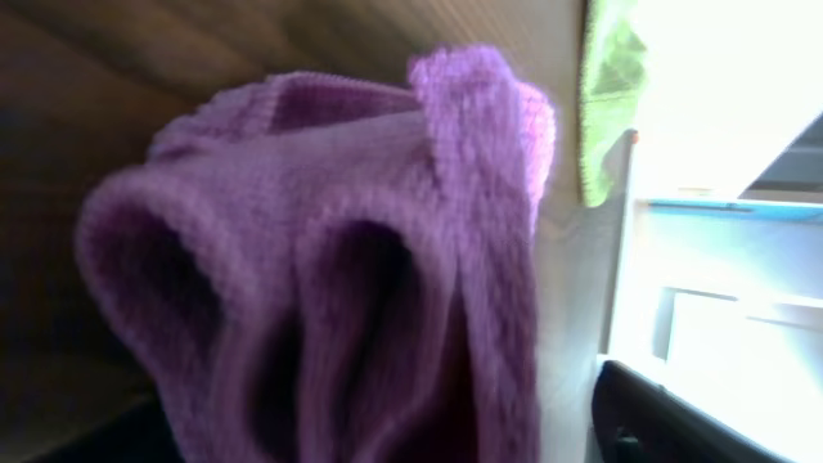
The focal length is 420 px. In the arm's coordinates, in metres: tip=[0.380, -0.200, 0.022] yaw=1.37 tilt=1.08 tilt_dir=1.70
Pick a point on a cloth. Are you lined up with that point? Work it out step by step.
Cloth: pixel (304, 255)
Spot straight below the gripper: (293, 344)
Gap right in the image ≈ -0.038 m, after correcting for the viewing angle (in raw pixels, the point is right of the landing spot)
Gap up in the image ≈ 0.037 m
Image right, in the arm's axes = (cos(yaw), sin(yaw)) = (cos(1.37), sin(1.37)) = (0.199, 0.980)
Image up, in the arm's axes = (-sin(yaw), cos(yaw)) = (-0.980, 0.199)
Move = gap right * image right + gap up * image up = -0.038 * (0.199, 0.980) + 0.037 * (-0.980, 0.199) = (-0.044, -0.030) m
Goal = tip + move = (0.380, -0.200) + (-0.044, -0.030) = (0.336, -0.230) m
Length of the move = sqrt((-0.044)^2 + (-0.030)^2) = 0.053 m
Lined up (within 0.02 m)? 0.053 >= 0.02, so no
